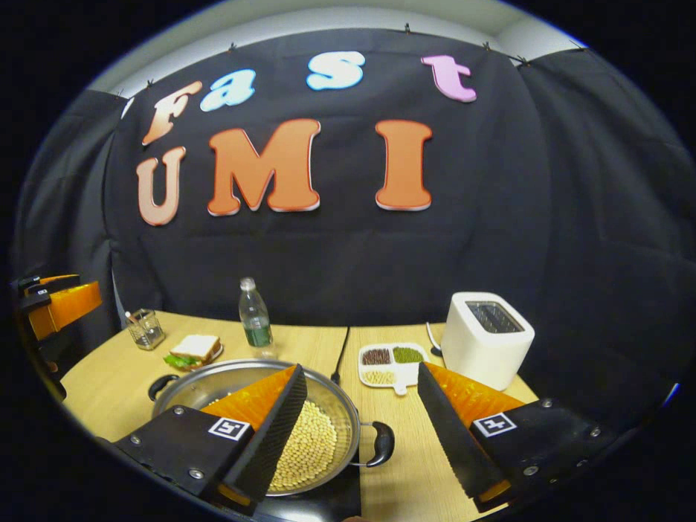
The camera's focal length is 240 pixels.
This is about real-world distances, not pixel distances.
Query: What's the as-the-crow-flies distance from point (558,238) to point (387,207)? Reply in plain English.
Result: ~65.4 centimeters
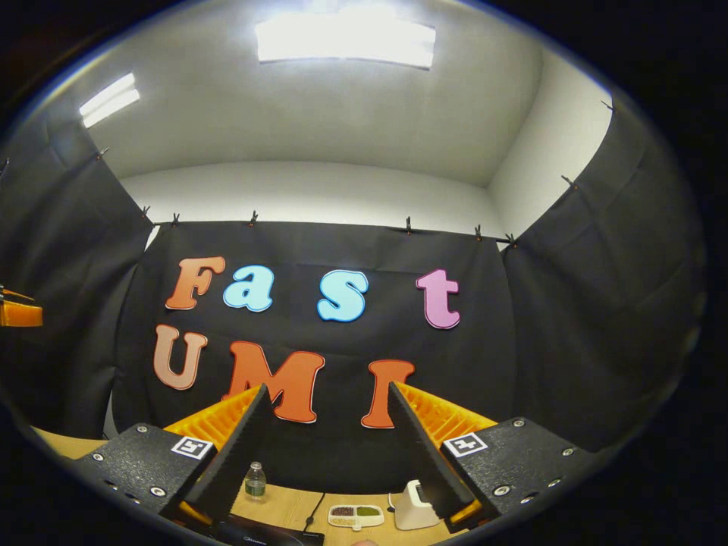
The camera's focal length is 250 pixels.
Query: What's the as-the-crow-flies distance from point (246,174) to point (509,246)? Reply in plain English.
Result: ~215.1 centimeters
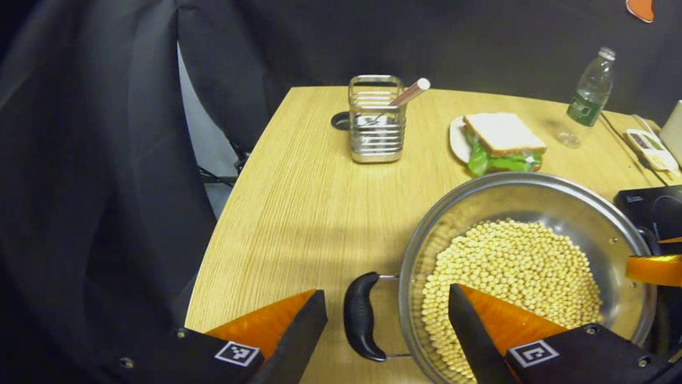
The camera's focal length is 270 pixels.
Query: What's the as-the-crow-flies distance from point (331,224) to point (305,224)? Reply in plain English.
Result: ~3.0 centimeters
